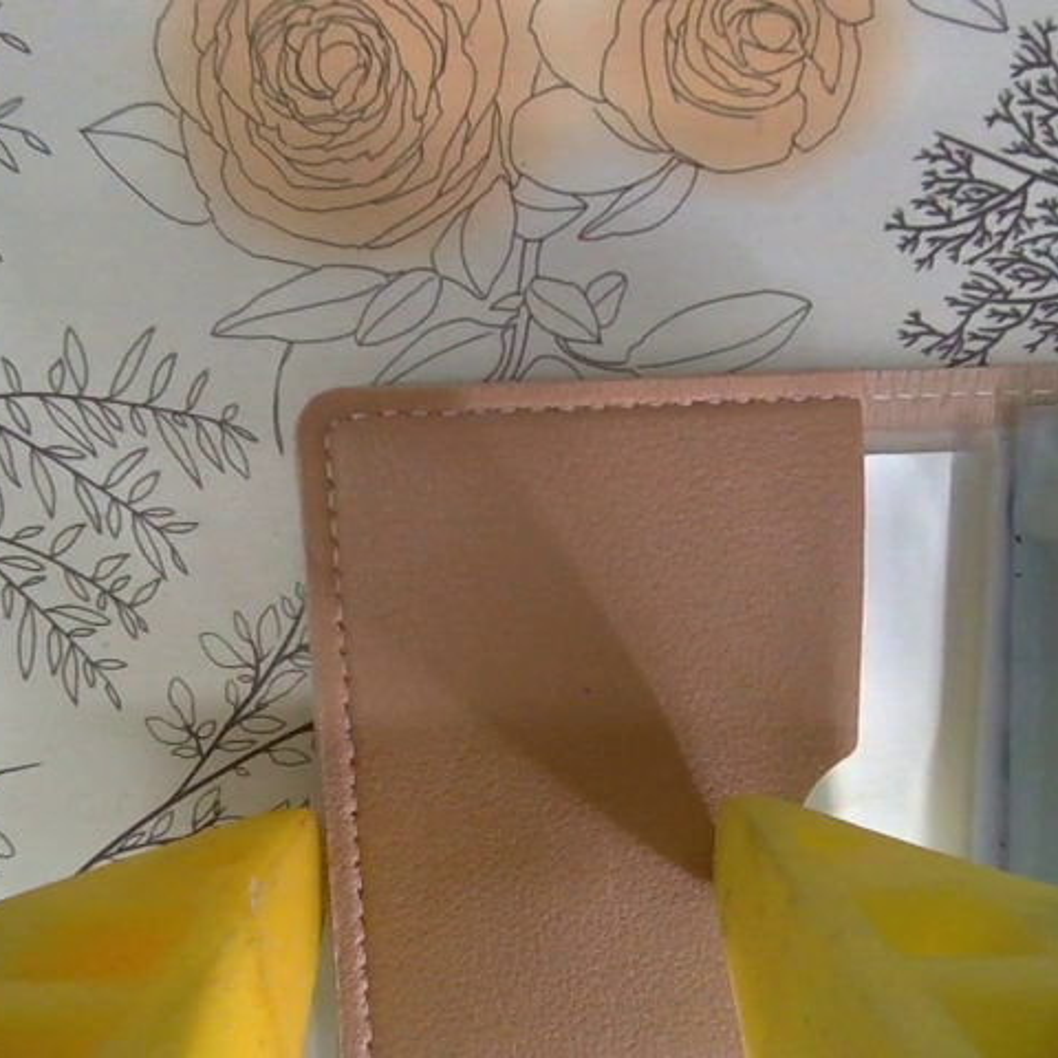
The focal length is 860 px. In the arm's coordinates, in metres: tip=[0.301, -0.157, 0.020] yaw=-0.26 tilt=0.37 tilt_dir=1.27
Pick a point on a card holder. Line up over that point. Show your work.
Card holder: pixel (583, 594)
Spot straight below the gripper: (522, 844)
Offset right in the image ≈ 0.006 m
Offset up in the image ≈ 0.028 m
Image right, in the arm's axes = (cos(yaw), sin(yaw)) = (cos(-0.26), sin(-0.26)) = (0.966, -0.257)
Image up, in the arm's axes = (-sin(yaw), cos(yaw)) = (0.257, 0.966)
Move = offset right × image right + offset up × image up = 0.006 × (0.966, -0.257) + 0.028 × (0.257, 0.966) = (0.013, 0.026) m
Target = tip + move = (0.301, -0.157) + (0.013, 0.026) = (0.314, -0.131) m
Length of the move = √(0.013² + 0.026²) = 0.029 m
Lined up already (within 0.02 m)? 0.029 ≥ 0.02, so no
